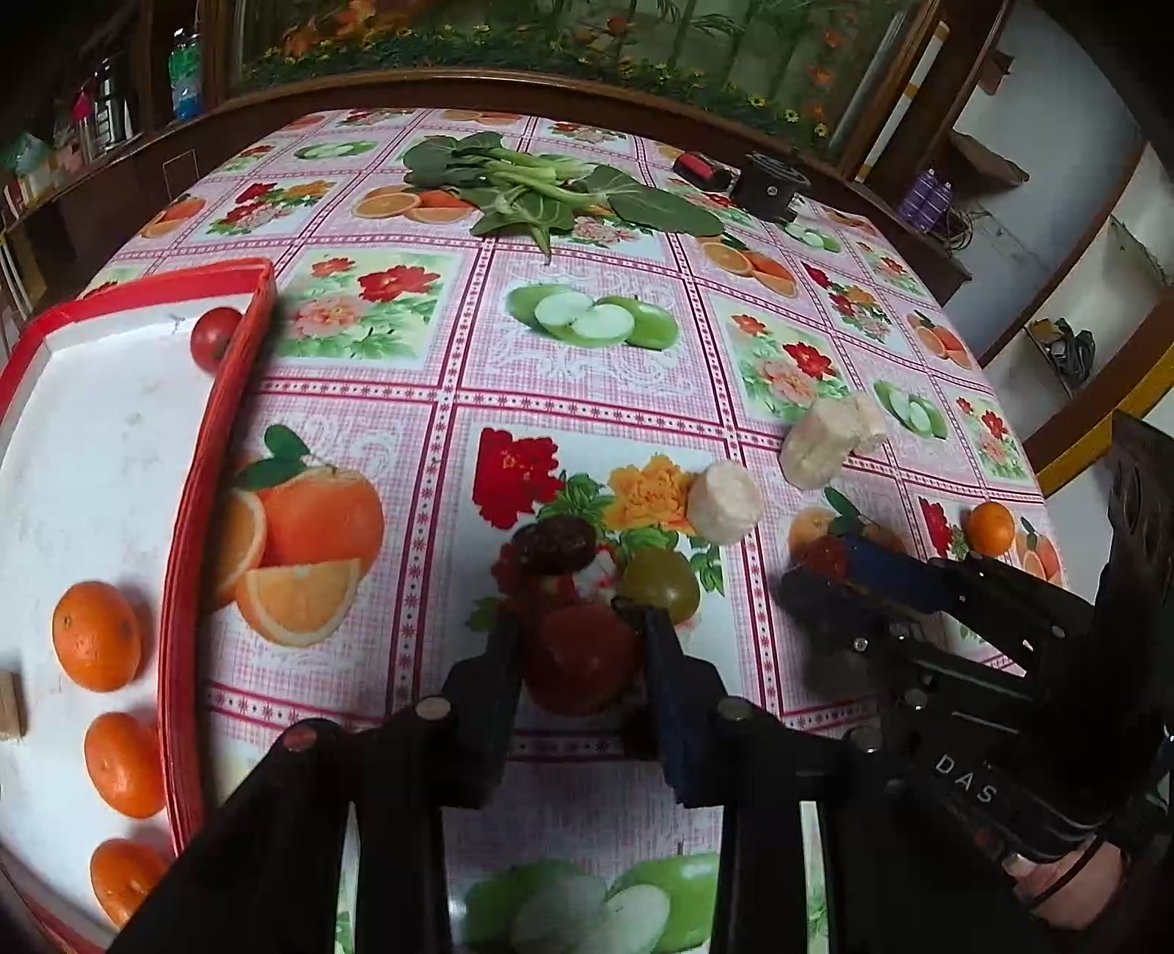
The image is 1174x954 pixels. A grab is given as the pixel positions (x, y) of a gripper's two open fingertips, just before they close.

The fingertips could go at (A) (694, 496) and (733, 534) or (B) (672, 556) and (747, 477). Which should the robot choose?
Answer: B

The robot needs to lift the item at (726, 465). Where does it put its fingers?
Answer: [[668, 467], [758, 563]]

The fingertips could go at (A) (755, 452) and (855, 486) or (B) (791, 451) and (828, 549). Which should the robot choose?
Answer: A

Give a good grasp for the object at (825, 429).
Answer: [[790, 413], [827, 500]]

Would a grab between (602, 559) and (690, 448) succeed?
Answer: No

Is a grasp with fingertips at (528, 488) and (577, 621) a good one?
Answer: Yes

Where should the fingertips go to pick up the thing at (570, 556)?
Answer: [[542, 495], [569, 608]]

